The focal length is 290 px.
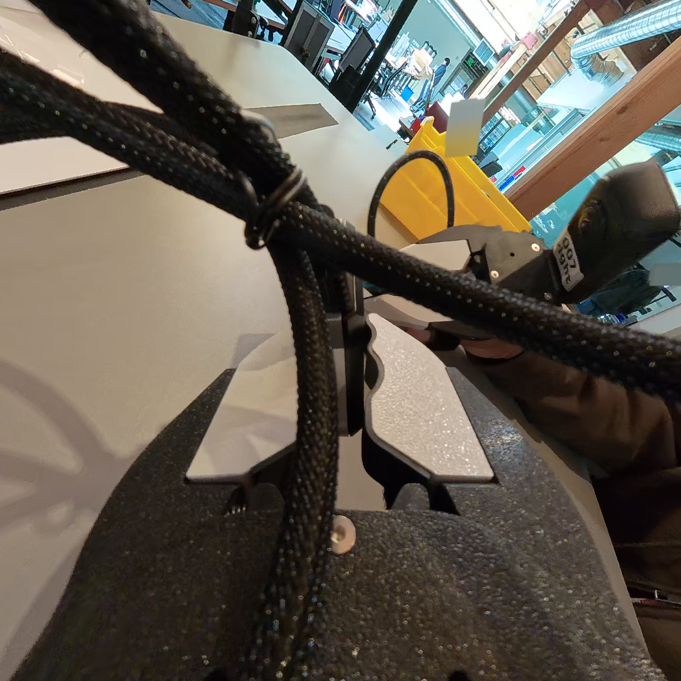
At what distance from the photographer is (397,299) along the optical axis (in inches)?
8.14

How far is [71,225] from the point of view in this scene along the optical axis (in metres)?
0.150

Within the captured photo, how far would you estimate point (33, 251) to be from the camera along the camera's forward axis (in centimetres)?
13.4

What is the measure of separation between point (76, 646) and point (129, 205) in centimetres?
20.9

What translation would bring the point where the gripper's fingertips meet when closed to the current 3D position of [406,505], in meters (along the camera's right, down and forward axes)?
(0.014, 0.043, -0.087)

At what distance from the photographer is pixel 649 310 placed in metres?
3.087

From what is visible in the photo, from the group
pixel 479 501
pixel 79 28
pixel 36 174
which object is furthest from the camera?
pixel 36 174

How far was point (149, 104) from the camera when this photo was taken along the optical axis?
0.229 m

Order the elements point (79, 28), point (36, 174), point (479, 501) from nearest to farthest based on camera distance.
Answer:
1. point (79, 28)
2. point (479, 501)
3. point (36, 174)

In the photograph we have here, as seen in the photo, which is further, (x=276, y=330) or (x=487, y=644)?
(x=276, y=330)

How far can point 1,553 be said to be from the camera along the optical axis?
8.8 centimetres

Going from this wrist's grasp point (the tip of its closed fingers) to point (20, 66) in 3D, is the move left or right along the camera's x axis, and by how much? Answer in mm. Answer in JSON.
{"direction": "left", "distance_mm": 52}

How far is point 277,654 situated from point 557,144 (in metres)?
2.173

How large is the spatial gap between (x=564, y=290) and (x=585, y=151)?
1748 millimetres

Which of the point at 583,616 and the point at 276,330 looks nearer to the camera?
the point at 583,616

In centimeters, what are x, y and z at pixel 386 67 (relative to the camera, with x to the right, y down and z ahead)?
(74.7, -441.2, 461.3)

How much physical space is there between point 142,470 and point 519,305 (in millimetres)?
85

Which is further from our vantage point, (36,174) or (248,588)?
(36,174)

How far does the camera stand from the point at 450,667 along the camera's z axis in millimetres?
37

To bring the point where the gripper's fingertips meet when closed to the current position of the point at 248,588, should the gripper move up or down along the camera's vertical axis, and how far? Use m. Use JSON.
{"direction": "down", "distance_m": 0.048}

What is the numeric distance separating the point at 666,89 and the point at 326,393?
6.660ft

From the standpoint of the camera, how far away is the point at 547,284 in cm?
21.3

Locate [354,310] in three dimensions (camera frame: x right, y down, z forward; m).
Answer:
(0.005, -0.011, 0.103)

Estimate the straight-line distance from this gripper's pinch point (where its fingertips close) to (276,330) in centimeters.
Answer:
6.6

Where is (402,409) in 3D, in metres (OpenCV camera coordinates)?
(0.017, 0.019, 0.079)

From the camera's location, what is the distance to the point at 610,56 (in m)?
4.029
